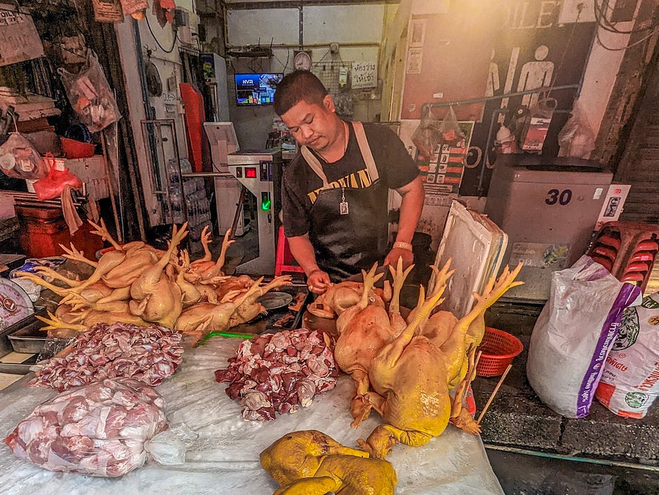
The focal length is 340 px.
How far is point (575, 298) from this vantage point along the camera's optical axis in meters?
2.41

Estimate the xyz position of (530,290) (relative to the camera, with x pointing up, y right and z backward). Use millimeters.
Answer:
(-548, 2527, -4690)

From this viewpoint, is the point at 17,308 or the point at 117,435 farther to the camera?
the point at 17,308

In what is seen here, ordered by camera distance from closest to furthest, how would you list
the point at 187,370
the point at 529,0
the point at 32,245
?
1. the point at 187,370
2. the point at 32,245
3. the point at 529,0

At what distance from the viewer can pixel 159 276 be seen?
1950mm

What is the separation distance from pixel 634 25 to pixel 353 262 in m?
4.32

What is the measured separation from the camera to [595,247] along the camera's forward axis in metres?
4.18

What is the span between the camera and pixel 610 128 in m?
4.68

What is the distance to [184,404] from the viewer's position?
1.61 metres

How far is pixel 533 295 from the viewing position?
4715 mm

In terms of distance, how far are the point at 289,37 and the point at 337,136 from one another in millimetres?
8913

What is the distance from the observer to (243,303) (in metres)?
2.23

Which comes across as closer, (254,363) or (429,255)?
(254,363)

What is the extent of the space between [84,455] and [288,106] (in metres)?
2.28

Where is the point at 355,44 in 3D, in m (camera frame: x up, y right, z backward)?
(5.92, 0.65, -10.09)

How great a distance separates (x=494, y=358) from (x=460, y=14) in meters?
4.10

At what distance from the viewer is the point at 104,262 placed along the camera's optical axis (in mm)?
1998

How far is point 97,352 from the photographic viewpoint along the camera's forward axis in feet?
5.45

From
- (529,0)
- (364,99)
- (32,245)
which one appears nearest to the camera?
(32,245)

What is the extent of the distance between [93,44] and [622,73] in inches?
277

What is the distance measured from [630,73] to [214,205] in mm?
7471

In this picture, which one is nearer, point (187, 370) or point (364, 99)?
point (187, 370)

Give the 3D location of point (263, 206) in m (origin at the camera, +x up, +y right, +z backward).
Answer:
(0.62, -1.03, -5.06)
